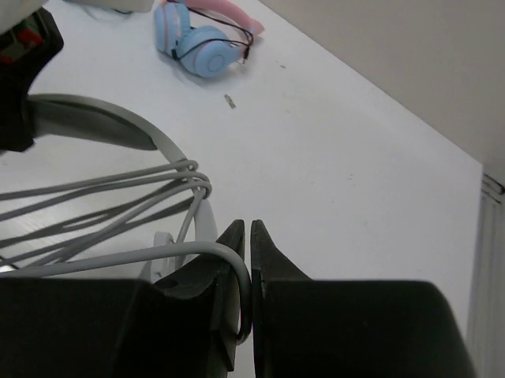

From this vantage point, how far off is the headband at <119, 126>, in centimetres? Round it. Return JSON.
{"answer_cm": 20}
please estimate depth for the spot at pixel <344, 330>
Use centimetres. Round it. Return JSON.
{"answer_cm": 3}
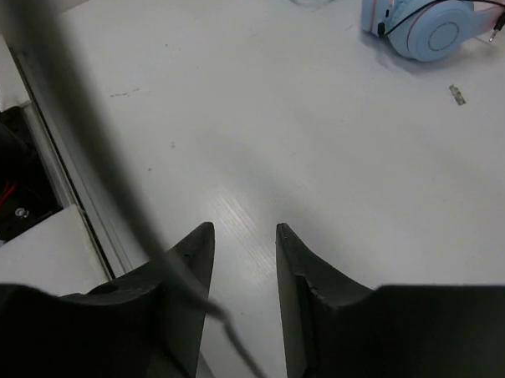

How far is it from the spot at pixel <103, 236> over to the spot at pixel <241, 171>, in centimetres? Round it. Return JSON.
{"answer_cm": 16}
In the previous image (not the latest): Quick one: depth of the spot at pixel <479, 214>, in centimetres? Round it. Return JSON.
{"answer_cm": 67}
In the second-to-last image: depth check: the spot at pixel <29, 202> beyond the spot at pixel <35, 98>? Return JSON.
{"answer": true}
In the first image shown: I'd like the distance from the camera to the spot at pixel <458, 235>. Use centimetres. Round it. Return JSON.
{"answer_cm": 60}
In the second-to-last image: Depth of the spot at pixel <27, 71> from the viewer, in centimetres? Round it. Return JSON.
{"answer_cm": 15}
